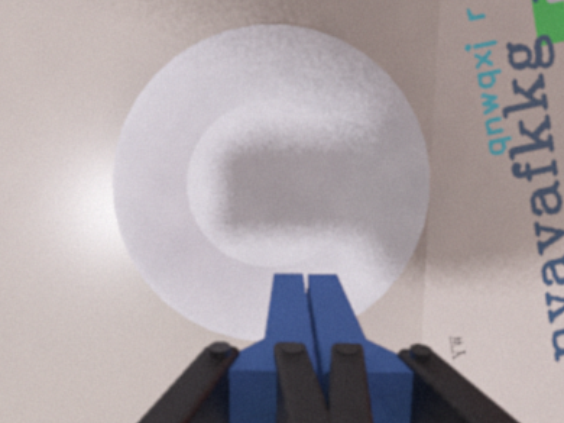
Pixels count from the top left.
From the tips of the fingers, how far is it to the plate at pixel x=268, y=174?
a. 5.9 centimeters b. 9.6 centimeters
b.
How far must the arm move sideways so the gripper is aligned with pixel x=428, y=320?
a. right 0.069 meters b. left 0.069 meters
a.
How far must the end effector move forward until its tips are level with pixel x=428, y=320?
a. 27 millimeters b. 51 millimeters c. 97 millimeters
c.
